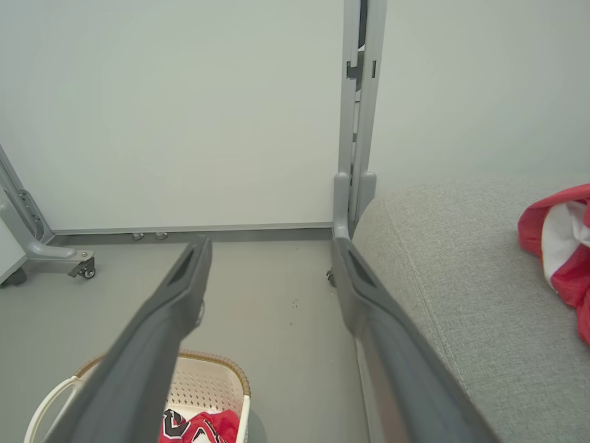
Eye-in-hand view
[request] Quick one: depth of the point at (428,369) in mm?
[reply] 68 mm
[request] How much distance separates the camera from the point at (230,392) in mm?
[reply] 488 mm
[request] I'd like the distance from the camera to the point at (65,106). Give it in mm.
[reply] 707 mm
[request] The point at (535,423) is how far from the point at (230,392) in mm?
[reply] 406 mm
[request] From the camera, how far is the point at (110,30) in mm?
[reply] 622 mm
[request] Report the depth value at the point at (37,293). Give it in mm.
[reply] 796 mm
